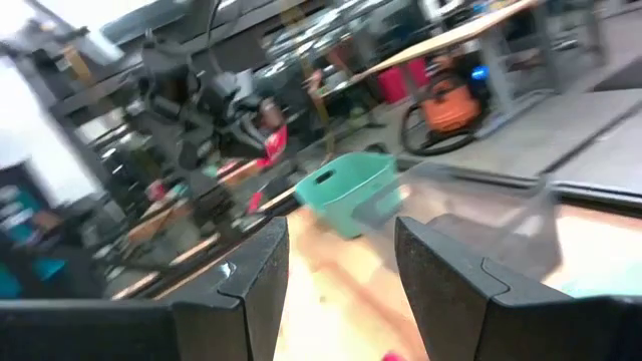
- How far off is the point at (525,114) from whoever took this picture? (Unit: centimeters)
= 273.2
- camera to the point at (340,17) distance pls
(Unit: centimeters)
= 397.2
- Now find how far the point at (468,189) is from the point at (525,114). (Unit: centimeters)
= 282.2
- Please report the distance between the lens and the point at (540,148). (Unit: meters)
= 2.163
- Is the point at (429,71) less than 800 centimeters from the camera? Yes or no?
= yes
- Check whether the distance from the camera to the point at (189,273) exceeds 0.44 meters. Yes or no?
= yes
